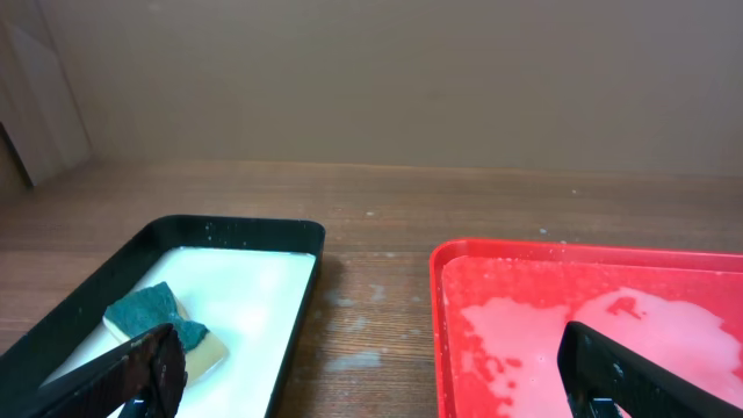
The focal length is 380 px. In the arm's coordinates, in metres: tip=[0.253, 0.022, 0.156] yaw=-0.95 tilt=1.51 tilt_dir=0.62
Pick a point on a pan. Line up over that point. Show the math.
Pan: at (267, 314)
Spot straight below the gripper: below the image
Offset right in the image ≈ -0.090 m
Offset up in the image ≈ 0.174 m
Image right, in the arm's axes = (cos(yaw), sin(yaw)) = (cos(-0.95), sin(-0.95)) = (0.582, -0.813)
Image up, in the arm's axes = (-sin(yaw), cos(yaw)) = (0.813, 0.582)
Move = offset right × image right + offset up × image up = -0.090 × (0.582, -0.813) + 0.174 × (0.813, 0.582) = (0.089, 0.174) m
Target = tip + move = (0.253, 0.022) + (0.089, 0.174) = (0.342, 0.196) m
Distance to move = √(0.089² + 0.174²) = 0.195 m
Already lined up (within 0.02 m)? 0.195 ≥ 0.02, so no
